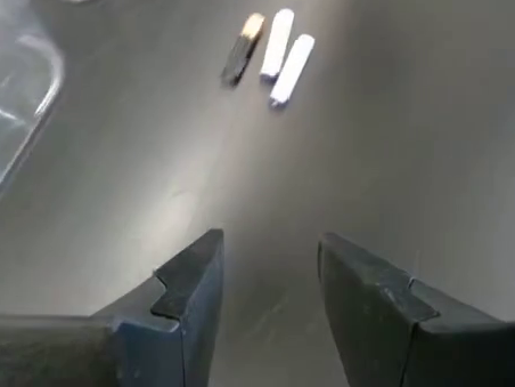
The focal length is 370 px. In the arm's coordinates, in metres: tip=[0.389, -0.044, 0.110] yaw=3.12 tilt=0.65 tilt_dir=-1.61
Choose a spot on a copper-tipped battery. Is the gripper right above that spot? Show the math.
Copper-tipped battery: at (239, 56)
Spot straight below the gripper: (254, 272)
Offset right in the image ≈ -0.008 m
Offset up in the image ≈ 0.125 m
Image right, in the arm's axes = (cos(yaw), sin(yaw)) = (cos(3.12), sin(3.12)) = (-1.000, 0.022)
Image up, in the arm's axes = (-sin(yaw), cos(yaw)) = (-0.022, -1.000)
Move = offset right × image right + offset up × image up = -0.008 × (-1.000, 0.022) + 0.125 × (-0.022, -1.000) = (0.005, -0.125) m
Goal = tip + move = (0.389, -0.044) + (0.005, -0.125) = (0.394, -0.169) m
Distance to move = √(0.005² + (-0.125)²) = 0.125 m
Lined up (within 0.02 m)? 0.125 ≥ 0.02, so no
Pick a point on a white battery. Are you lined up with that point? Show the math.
White battery: at (303, 45)
Spot straight below the gripper: (254, 272)
Offset right in the image ≈ 0.030 m
Offset up in the image ≈ 0.131 m
Image right, in the arm's axes = (cos(yaw), sin(yaw)) = (cos(3.12), sin(3.12)) = (-1.000, 0.022)
Image up, in the arm's axes = (-sin(yaw), cos(yaw)) = (-0.022, -1.000)
Move = offset right × image right + offset up × image up = 0.030 × (-1.000, 0.022) + 0.131 × (-0.022, -1.000) = (-0.033, -0.130) m
Goal = tip + move = (0.389, -0.044) + (-0.033, -0.130) = (0.356, -0.174) m
Distance to move = √((-0.033)² + (-0.130)²) = 0.134 m
Lined up (within 0.02 m)? 0.134 ≥ 0.02, so no
